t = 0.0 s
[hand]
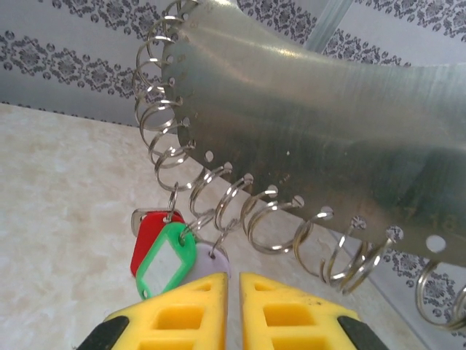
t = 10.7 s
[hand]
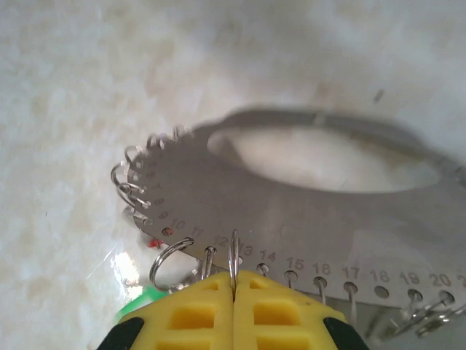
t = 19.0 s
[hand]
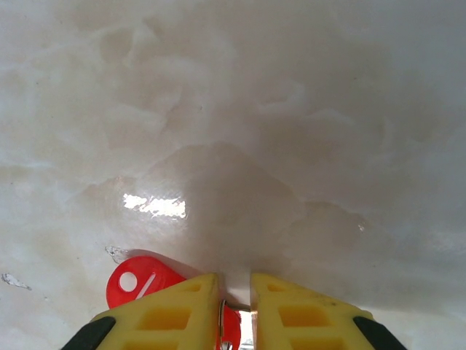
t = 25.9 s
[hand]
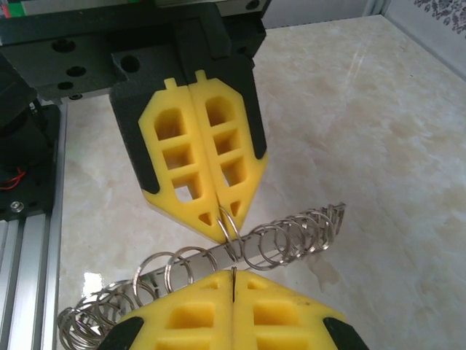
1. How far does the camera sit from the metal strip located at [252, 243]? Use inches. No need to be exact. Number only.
5
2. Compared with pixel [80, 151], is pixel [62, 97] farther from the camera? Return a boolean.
False
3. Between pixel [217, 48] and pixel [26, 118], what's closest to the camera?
pixel [217, 48]
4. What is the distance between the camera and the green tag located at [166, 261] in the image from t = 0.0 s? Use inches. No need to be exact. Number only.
5
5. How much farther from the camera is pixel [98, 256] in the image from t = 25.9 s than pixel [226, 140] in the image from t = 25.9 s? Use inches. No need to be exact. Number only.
8
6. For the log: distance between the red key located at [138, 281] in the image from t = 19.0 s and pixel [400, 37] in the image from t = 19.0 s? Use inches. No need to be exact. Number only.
4
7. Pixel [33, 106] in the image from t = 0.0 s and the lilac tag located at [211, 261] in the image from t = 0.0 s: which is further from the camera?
pixel [33, 106] in the image from t = 0.0 s
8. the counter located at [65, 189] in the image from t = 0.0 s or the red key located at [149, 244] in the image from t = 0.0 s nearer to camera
red key
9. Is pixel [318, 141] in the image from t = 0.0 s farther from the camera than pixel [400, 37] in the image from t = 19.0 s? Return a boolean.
True
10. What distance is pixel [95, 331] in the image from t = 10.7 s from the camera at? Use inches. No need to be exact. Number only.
6
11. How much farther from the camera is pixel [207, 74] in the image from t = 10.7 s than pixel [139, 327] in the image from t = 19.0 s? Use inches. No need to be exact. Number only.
6
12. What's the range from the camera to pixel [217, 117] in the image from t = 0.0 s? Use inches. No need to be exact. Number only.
4
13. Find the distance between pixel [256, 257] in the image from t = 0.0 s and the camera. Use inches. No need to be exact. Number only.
19
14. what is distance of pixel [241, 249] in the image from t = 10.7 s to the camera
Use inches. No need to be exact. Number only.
4
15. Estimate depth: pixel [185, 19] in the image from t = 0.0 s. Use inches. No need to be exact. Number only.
4
